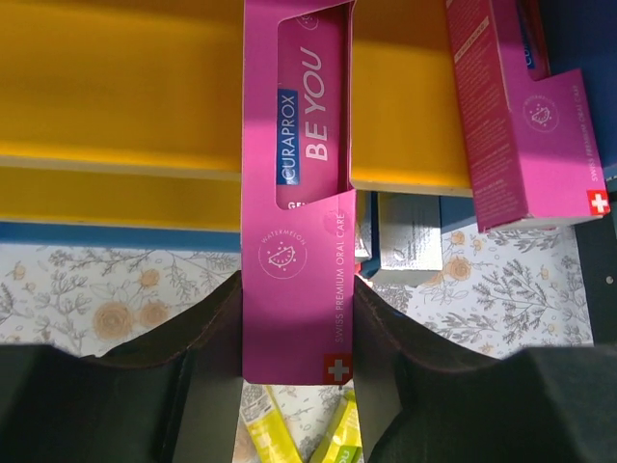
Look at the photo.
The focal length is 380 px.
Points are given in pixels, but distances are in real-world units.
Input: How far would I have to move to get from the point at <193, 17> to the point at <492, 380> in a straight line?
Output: 17.8 cm.
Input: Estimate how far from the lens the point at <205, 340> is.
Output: 8.0 cm.
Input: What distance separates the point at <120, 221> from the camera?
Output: 27.3 cm.
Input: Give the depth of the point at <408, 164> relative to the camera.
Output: 16.8 cm.
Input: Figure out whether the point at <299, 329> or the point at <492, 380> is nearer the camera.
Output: The point at <492, 380>.
